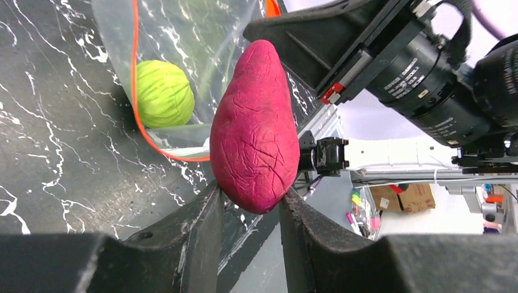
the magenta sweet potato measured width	4.2 cm
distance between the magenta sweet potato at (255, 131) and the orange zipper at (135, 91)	27.1 cm
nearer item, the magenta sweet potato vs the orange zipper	the magenta sweet potato
